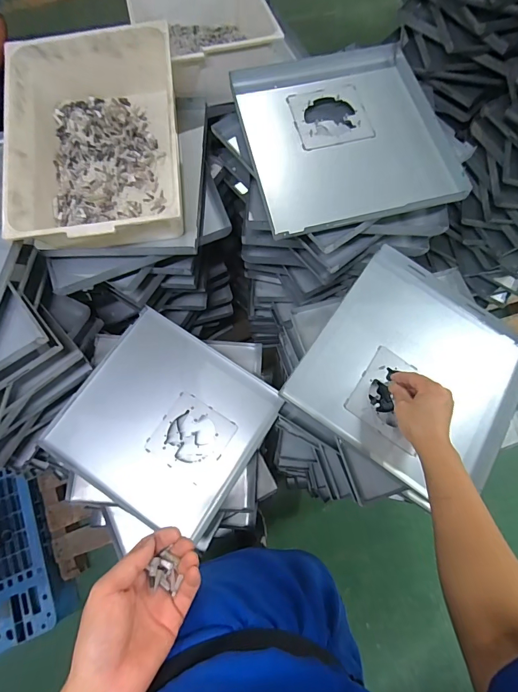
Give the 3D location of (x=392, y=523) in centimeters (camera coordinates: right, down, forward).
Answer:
(42.1, 55.9, 118.0)

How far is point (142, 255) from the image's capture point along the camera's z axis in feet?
2.244

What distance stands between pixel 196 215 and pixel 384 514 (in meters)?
1.062

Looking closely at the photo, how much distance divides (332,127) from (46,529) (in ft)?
4.270

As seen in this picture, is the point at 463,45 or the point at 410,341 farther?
the point at 463,45

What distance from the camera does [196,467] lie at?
0.695 m

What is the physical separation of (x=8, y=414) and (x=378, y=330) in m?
0.654

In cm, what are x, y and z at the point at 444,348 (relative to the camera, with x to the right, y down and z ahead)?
(32.3, 0.5, 65.2)

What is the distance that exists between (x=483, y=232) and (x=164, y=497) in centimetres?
103.8

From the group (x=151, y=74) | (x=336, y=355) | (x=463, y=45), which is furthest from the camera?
(x=463, y=45)

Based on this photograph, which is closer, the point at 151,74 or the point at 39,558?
the point at 151,74

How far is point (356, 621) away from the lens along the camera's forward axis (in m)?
1.158

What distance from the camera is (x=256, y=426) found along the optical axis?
71.1 centimetres

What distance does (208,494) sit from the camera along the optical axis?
0.680 m

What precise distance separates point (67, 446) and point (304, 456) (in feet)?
1.467

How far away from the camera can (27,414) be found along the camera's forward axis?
2.236 feet

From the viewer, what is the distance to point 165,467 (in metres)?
0.689

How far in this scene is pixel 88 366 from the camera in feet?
2.406

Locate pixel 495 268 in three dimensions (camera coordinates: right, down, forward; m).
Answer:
(0.693, -0.227, 1.094)

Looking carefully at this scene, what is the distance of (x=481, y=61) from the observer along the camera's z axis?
906 millimetres

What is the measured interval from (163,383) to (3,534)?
790 mm

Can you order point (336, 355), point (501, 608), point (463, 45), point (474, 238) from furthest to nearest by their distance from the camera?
point (474, 238), point (463, 45), point (336, 355), point (501, 608)

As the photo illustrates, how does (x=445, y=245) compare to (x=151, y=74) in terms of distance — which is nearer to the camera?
(x=151, y=74)
